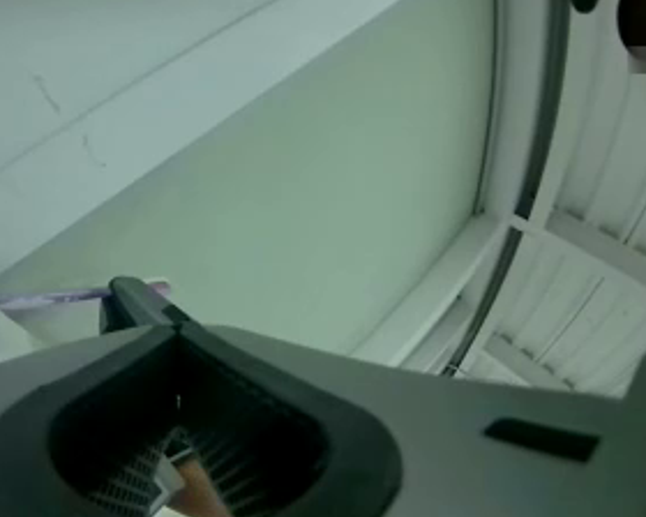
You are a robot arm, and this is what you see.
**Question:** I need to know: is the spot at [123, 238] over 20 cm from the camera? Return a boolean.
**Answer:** True

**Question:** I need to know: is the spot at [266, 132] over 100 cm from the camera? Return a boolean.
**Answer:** False

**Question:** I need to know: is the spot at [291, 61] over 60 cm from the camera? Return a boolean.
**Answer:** False

